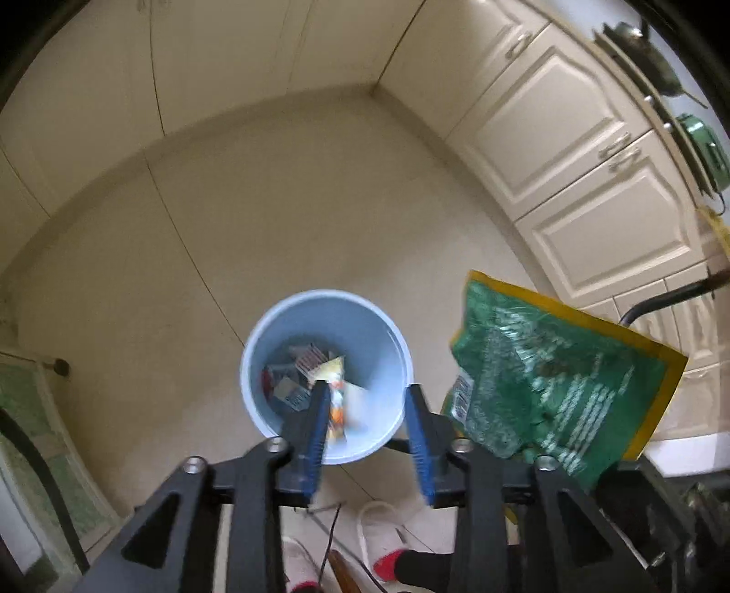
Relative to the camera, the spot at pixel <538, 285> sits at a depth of 972 mm.
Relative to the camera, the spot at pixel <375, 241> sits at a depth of 747 mm.
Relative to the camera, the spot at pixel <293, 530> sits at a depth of 503 mm.
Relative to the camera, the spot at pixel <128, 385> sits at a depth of 448 mm.
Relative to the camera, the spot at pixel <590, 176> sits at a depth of 630 mm.
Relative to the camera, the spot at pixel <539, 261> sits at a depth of 1001 mm.
